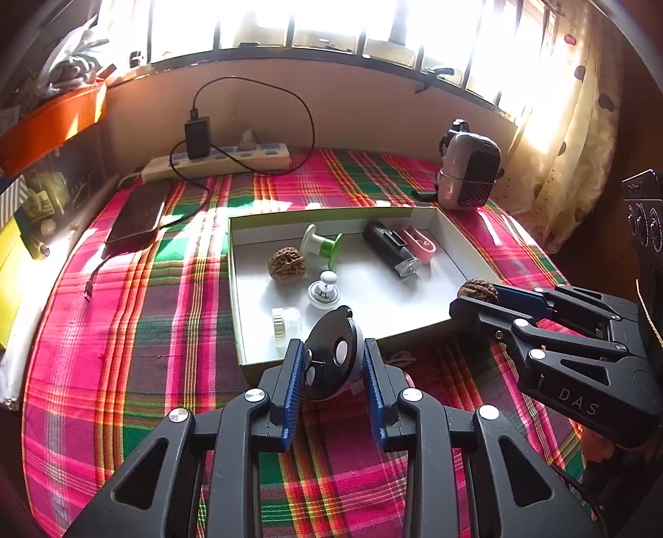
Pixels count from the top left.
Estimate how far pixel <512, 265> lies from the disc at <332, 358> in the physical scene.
326 mm

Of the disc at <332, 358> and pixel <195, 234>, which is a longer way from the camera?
pixel <195, 234>

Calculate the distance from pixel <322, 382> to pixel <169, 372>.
120 mm

